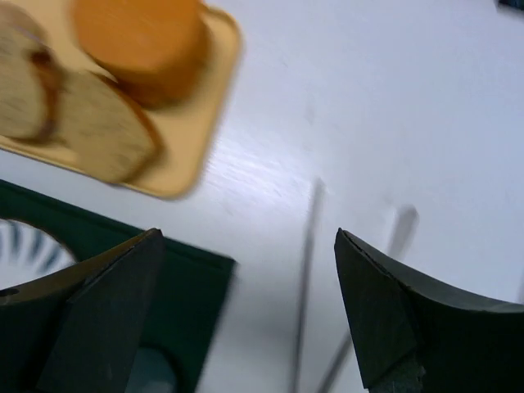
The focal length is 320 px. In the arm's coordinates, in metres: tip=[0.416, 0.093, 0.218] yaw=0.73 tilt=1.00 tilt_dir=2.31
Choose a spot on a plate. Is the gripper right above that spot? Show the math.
Plate: pixel (31, 254)
Going straight down, the gripper lands at: (259, 237)
Offset right in the picture ≈ -0.241 m
Offset up in the picture ≈ -0.019 m
Picture right, in the arm's axes = (cos(yaw), sin(yaw)) = (cos(0.73), sin(0.73)) = (0.745, 0.667)
Picture up, in the arm's axes = (-sin(yaw), cos(yaw)) = (-0.667, 0.745)
Move = offset right · picture right + offset up · picture up = -0.241 · (0.745, 0.667) + (-0.019) · (-0.667, 0.745) = (-0.167, -0.175) m
New position = tip + move = (0.416, 0.093) + (-0.167, -0.175) = (0.249, -0.082) m
Length of the move = √((-0.167)² + (-0.175)²) = 0.242 m
Lined up (within 0.02 m)? 0.242 ≥ 0.02, so no
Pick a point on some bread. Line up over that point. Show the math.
Bread: pixel (104, 126)
Going straight down, the gripper lands at: (259, 237)
Offset right in the picture ≈ -0.156 m
Offset up in the picture ≈ 0.110 m
Picture right, in the arm's axes = (cos(yaw), sin(yaw)) = (cos(0.73), sin(0.73)) = (0.745, 0.667)
Picture up, in the arm's axes = (-sin(yaw), cos(yaw)) = (-0.667, 0.745)
Move = offset right · picture right + offset up · picture up = -0.156 · (0.745, 0.667) + 0.110 · (-0.667, 0.745) = (-0.190, -0.022) m
New position = tip + move = (0.416, 0.093) + (-0.190, -0.022) = (0.226, 0.071) m
Length of the move = √((-0.190)² + (-0.022)²) = 0.191 m
Lined up already (within 0.02 m)? 0.191 ≥ 0.02, so no
